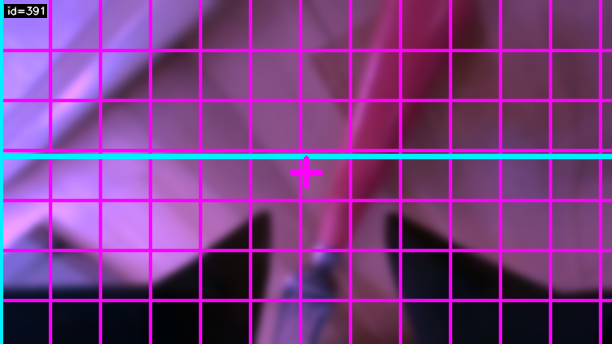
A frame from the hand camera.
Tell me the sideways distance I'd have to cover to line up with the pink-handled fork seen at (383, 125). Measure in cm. right by 1.4
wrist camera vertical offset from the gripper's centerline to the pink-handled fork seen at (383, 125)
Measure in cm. up by 3.6
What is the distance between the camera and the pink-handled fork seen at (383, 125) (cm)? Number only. 10.1
